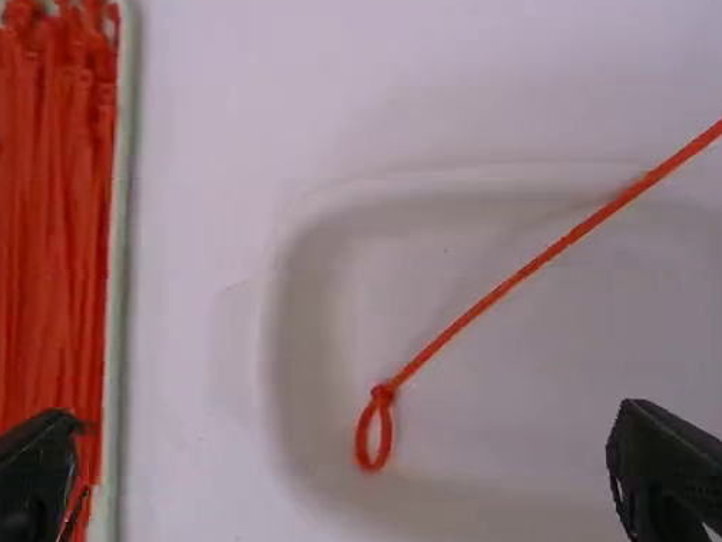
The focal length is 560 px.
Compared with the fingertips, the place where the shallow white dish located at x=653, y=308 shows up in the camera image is higher.
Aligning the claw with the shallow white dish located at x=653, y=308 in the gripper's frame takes 4.6 in to the right and 1.8 in down.
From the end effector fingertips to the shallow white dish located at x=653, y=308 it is 6.4 in.
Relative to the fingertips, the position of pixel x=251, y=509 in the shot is lower.
